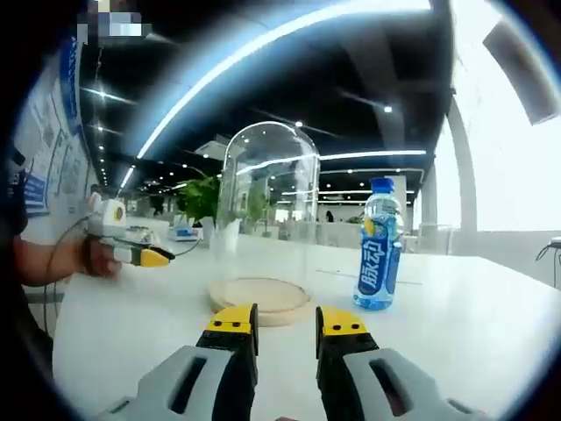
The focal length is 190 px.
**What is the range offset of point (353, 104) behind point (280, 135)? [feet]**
Around 7.6 feet.

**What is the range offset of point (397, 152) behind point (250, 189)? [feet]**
Around 10.8 feet.

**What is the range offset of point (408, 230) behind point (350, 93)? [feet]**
Around 7.8 feet.

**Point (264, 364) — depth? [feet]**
Around 0.4 feet.

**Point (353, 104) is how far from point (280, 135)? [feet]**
Around 10.2 feet.

